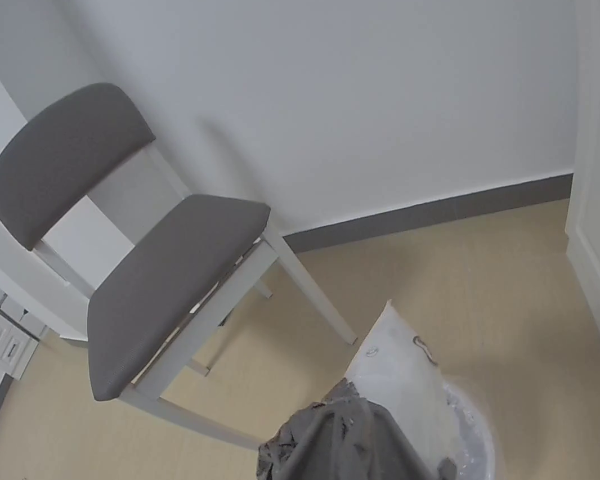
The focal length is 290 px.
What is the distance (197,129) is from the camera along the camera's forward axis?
2.633 feet

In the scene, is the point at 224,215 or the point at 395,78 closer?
the point at 224,215

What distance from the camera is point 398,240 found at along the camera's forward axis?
879mm

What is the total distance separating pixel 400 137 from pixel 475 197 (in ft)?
0.962

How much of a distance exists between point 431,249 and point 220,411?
0.772m

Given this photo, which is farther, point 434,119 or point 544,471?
point 434,119

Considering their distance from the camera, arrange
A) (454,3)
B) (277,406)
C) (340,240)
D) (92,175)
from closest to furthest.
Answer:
(454,3)
(92,175)
(277,406)
(340,240)

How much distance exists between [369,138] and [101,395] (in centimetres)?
75.2

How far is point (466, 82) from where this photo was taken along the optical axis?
541 millimetres

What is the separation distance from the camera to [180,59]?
66.2cm

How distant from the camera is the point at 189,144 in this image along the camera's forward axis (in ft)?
2.772

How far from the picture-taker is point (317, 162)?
0.801 m

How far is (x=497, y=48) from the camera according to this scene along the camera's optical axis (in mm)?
465

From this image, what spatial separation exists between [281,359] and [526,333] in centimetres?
62.6

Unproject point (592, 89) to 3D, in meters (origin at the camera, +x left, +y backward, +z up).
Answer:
(-0.423, -0.271, 0.239)

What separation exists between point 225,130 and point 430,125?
0.544m

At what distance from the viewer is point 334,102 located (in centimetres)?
66.5

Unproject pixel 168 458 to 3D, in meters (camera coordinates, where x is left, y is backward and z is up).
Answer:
(0.415, -0.706, -0.630)

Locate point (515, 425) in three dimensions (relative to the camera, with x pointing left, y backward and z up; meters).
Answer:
(-0.393, -0.387, -0.350)

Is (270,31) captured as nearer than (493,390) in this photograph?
No

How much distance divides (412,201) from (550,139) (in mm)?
426

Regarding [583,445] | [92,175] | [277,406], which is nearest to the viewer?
[583,445]

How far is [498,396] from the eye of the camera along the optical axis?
0.442 m
